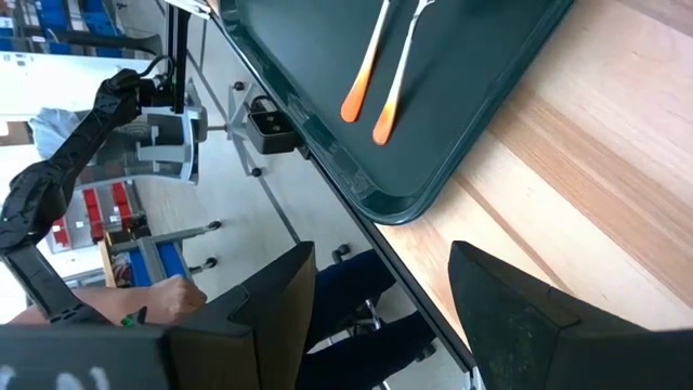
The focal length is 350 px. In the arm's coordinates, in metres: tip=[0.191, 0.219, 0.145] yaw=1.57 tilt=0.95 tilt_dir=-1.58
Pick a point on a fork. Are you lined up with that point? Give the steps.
Fork: pixel (386, 120)
Where the gripper would land if lowered straight down: (596, 177)
Offset right in the image ≈ -0.168 m
Offset up in the image ≈ 0.012 m
Image right, in the arm's axes = (cos(yaw), sin(yaw)) = (cos(1.57), sin(1.57)) = (0.001, 1.000)
Image up, in the arm's axes = (-sin(yaw), cos(yaw)) = (-1.000, 0.001)
Move = offset right × image right + offset up × image up = -0.168 × (0.001, 1.000) + 0.012 × (-1.000, 0.001) = (-0.012, -0.168) m
New position = tip + move = (0.191, 0.219) + (-0.012, -0.168) = (0.179, 0.051) m
Length of the move = √((-0.012)² + (-0.168)²) = 0.168 m
Lined up (within 0.02 m)? 0.168 ≥ 0.02, so no
